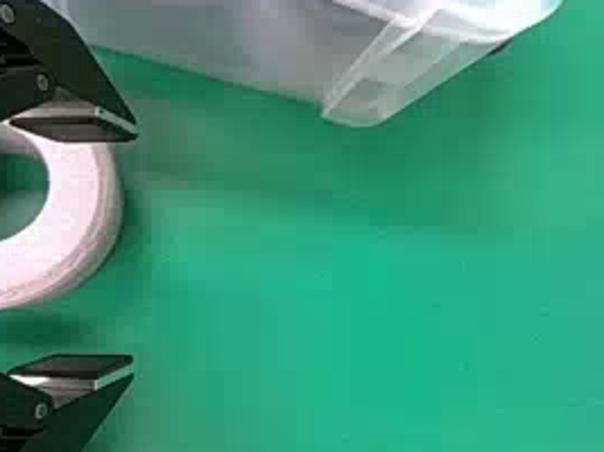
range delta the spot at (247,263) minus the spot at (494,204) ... -5.1 cm.
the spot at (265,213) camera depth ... 28.2 cm.
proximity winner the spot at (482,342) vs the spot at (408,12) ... The spot at (408,12).
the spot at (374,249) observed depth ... 29.7 cm.
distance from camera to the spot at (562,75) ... 36.0 cm.
